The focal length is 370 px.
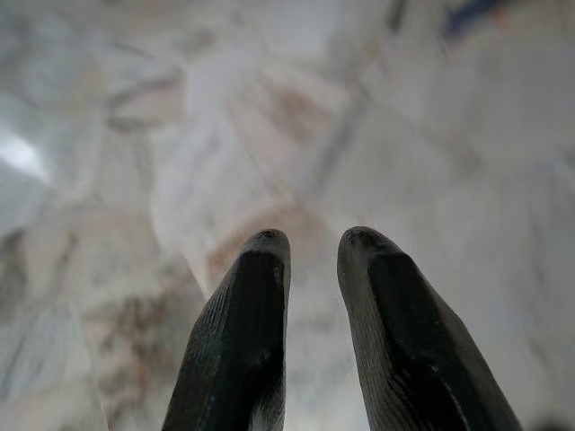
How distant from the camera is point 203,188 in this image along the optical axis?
3.150ft

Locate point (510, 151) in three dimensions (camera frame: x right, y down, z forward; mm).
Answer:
(494, -141, 815)

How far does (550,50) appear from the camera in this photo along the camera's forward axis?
861 millimetres

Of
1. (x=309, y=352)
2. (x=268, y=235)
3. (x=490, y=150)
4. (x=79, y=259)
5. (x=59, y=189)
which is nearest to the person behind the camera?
(x=268, y=235)

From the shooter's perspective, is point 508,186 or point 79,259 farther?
point 79,259

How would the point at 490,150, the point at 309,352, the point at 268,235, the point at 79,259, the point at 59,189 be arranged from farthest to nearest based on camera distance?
the point at 59,189
the point at 79,259
the point at 490,150
the point at 309,352
the point at 268,235

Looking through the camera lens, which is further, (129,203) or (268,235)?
(129,203)

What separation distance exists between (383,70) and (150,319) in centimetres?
85.2

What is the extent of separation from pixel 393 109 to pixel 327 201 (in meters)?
0.29

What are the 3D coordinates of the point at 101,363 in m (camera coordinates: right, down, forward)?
(-0.434, 0.342, 0.829)

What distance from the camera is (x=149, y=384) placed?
0.78 metres

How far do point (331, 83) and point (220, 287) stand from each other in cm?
100.5

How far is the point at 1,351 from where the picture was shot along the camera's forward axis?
3.007 feet

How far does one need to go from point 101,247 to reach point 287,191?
52.5cm

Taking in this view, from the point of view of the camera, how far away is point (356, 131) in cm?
91.2

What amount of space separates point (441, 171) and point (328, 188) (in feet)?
0.85

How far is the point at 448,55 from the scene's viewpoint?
0.93 metres

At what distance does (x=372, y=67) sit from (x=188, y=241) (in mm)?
666

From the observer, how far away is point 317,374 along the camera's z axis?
27.46 inches

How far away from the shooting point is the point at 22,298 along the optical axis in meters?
0.97

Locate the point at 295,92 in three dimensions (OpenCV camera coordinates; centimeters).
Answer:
(1.2, -33.8, 101.9)

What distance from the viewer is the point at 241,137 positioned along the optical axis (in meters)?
1.00

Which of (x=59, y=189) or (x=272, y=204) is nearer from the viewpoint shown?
(x=272, y=204)
